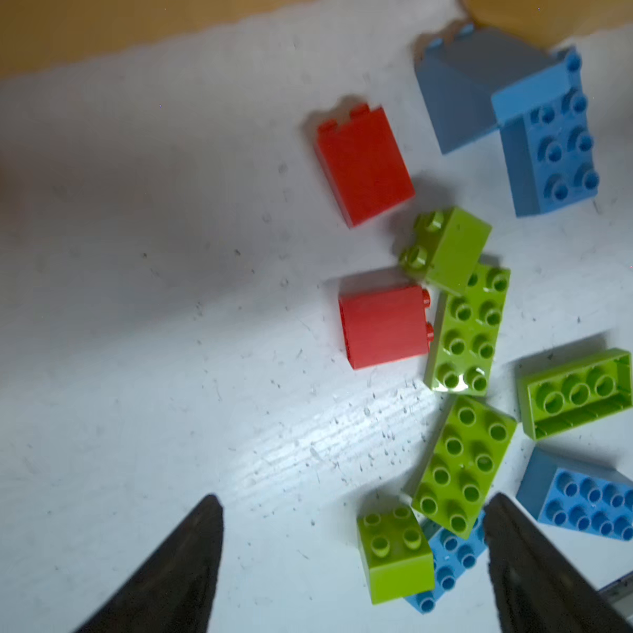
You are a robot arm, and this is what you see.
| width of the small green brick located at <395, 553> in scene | 0.033 m. |
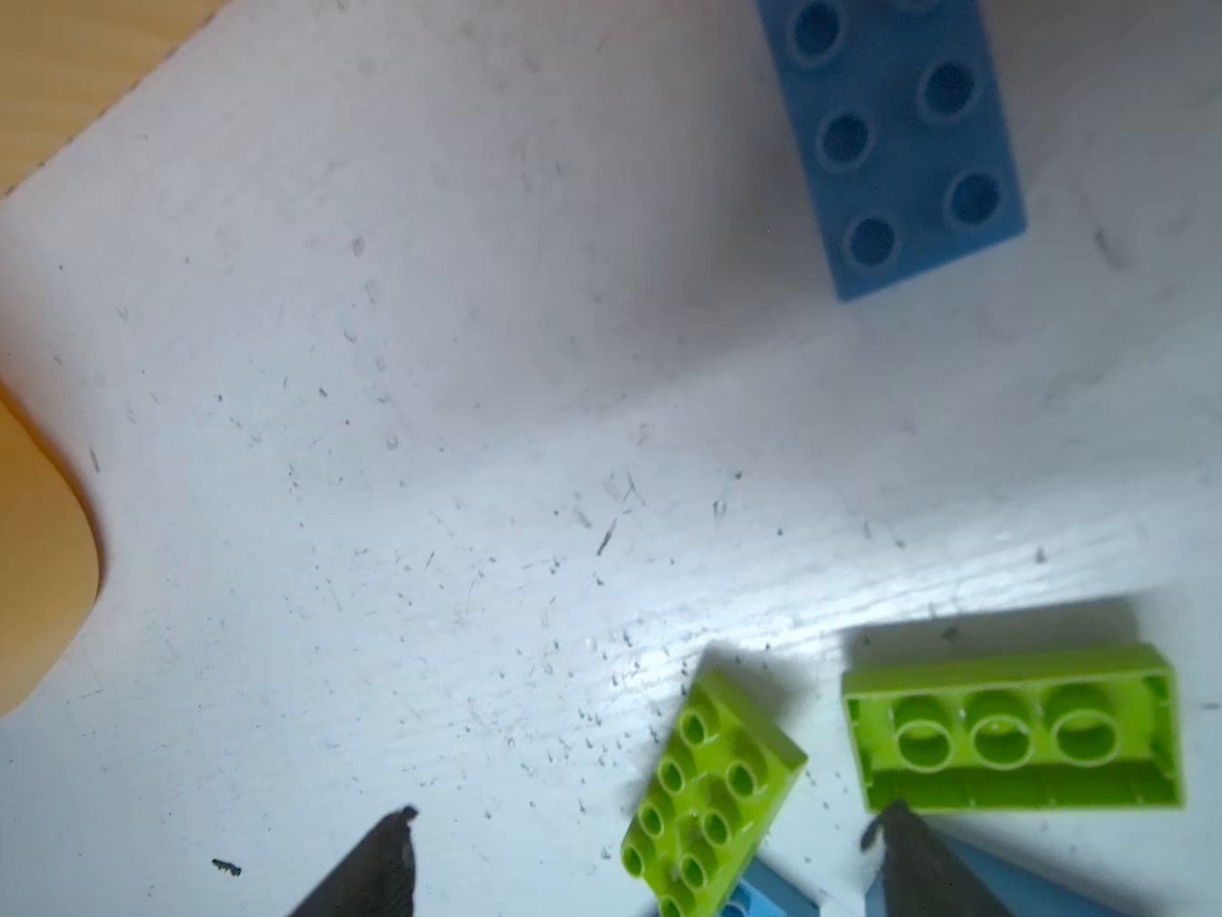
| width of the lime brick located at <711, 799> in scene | 0.031 m. |
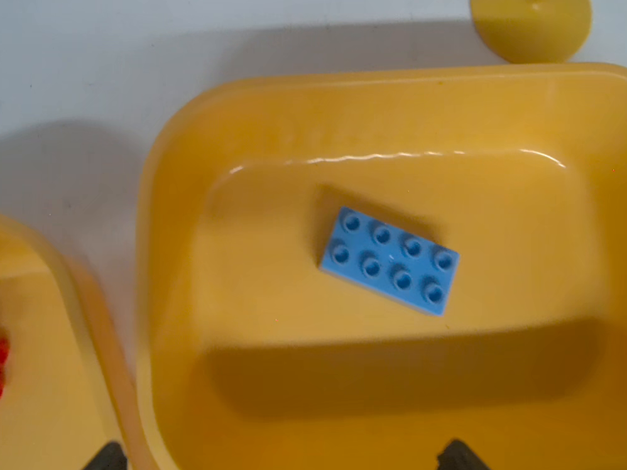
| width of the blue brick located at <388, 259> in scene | 0.032 m. |
